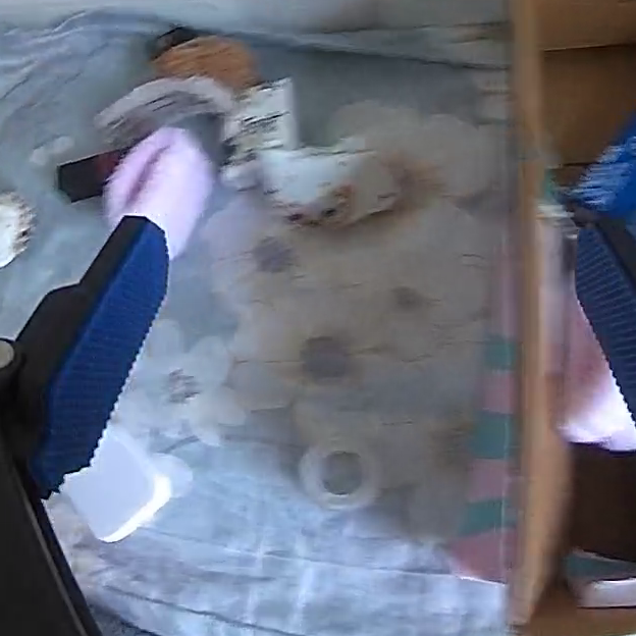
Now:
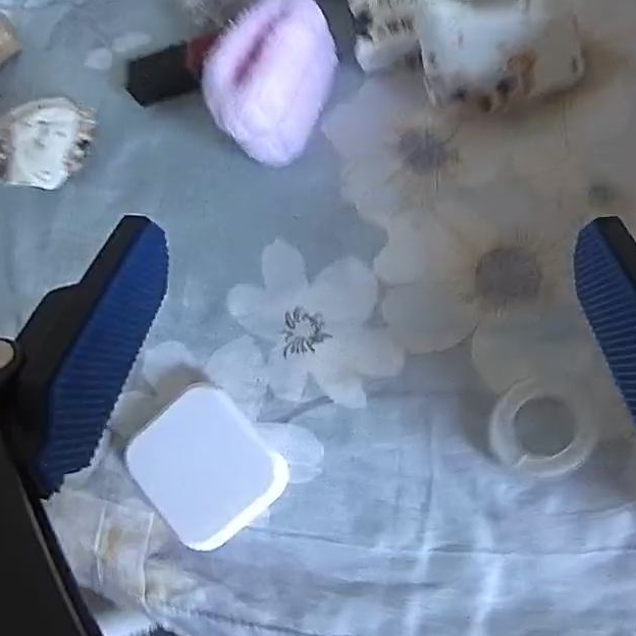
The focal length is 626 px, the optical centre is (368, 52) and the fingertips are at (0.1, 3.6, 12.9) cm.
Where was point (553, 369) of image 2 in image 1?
[352, 431]
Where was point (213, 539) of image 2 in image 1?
[116, 534]
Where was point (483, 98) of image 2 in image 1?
[313, 221]
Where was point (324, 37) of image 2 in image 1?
[198, 164]
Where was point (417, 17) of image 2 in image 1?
[262, 157]
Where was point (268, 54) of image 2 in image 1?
[156, 175]
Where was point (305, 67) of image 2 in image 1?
[184, 185]
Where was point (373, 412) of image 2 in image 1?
[225, 450]
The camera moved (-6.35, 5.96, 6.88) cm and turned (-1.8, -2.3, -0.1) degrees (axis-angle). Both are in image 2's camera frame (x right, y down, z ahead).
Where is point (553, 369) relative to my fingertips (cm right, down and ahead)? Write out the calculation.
Same point in image 1: (352, 431)
Lens distortion: too large to triangulate
Depth by eye ≈ 19.9 cm
Right of the camera ≈ 6.7 cm
Down from the camera ≈ 11.5 cm
Offset = (right, down, depth) − fingertips = (6.7, 11.5, 19.9) − (0.1, 3.6, 12.9) = (6.6, 7.9, 7.0) cm
If I closed now, would that point be between the fingertips? no
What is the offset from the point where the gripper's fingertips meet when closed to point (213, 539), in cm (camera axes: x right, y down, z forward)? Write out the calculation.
Same point in image 1: (116, 534)
Lens distortion: too large to triangulate
Depth by eye ≈ 17.6 cm
Right of the camera ≈ -5.8 cm
Down from the camera ≈ 18.3 cm
Offset = (right, down, depth) − fingertips = (-5.8, 18.3, 17.6) − (0.1, 3.6, 12.9) = (-5.9, 14.7, 4.7) cm
If I closed now, would that point be between the fingertips? no
